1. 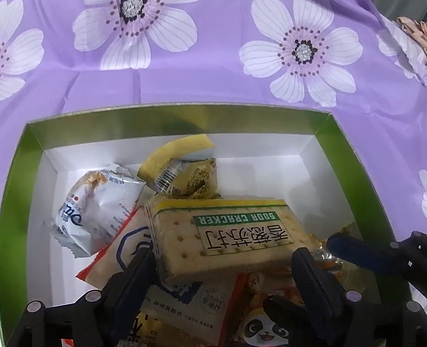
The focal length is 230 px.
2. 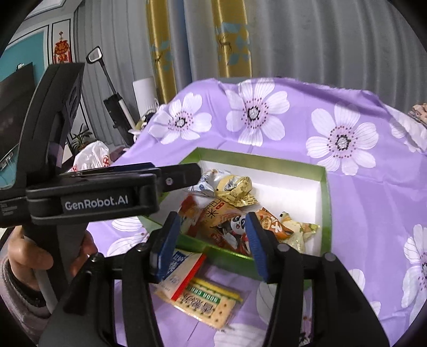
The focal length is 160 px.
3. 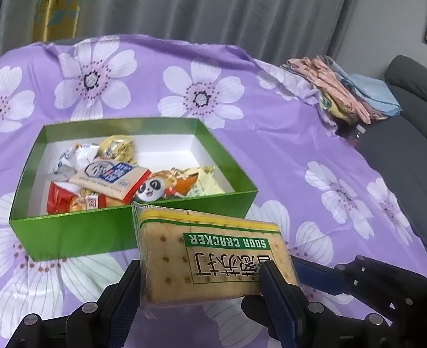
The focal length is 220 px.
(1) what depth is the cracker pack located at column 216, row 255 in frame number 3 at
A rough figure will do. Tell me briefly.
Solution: About 4 in.
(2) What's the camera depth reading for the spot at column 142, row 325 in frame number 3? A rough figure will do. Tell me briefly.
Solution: It's about 6 in away.
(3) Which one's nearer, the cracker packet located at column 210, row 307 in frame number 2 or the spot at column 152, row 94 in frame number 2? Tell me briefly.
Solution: The cracker packet located at column 210, row 307 in frame number 2 is the nearer one.
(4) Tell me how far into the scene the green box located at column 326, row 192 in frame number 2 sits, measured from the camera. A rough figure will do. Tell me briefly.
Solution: It's roughly 8 in from the lens.
